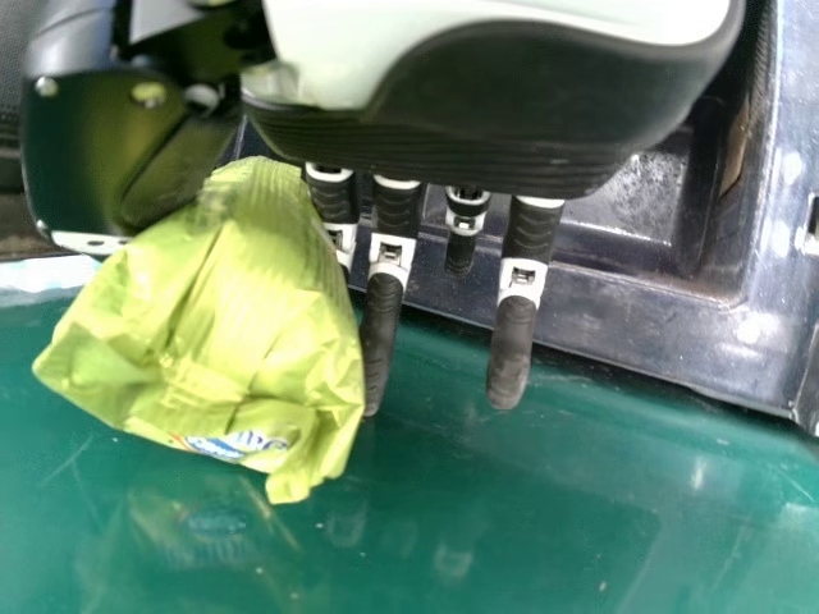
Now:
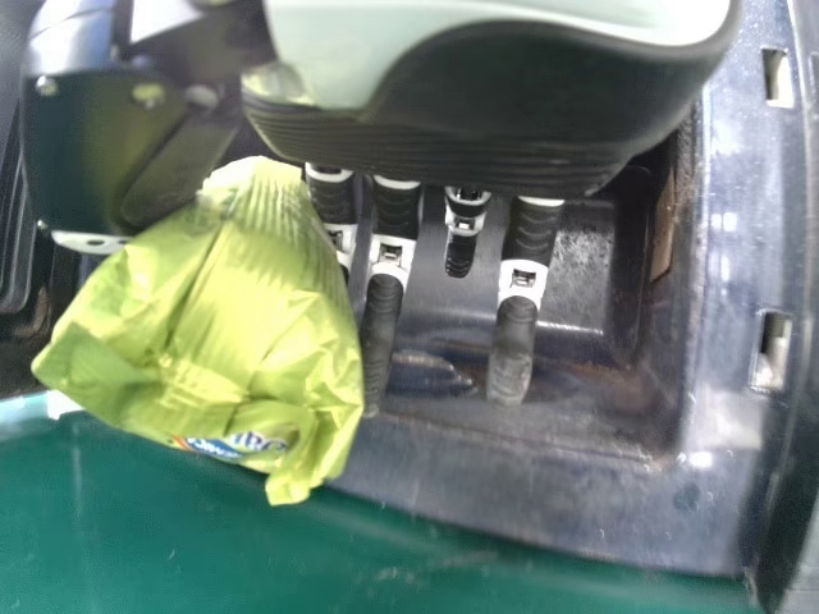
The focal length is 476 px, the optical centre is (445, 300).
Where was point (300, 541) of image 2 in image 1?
[437, 350]
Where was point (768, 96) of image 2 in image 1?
out of view
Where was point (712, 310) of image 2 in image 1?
[775, 189]
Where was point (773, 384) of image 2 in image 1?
[818, 252]
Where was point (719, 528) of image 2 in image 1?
[772, 363]
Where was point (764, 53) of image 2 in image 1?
out of view
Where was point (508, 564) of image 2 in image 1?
[602, 384]
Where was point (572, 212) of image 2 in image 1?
hidden
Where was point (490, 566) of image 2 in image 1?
[588, 383]
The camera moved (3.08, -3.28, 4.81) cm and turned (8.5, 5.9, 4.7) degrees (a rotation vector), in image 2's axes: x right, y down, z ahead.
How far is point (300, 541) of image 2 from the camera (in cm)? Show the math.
Match in image 1: (437, 350)
Lens distortion: too large to triangulate
Estimated depth ≈ 15.5 cm
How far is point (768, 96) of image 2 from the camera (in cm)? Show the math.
Match in image 1: out of view, so can't triangulate
Estimated depth ≈ 13.1 cm
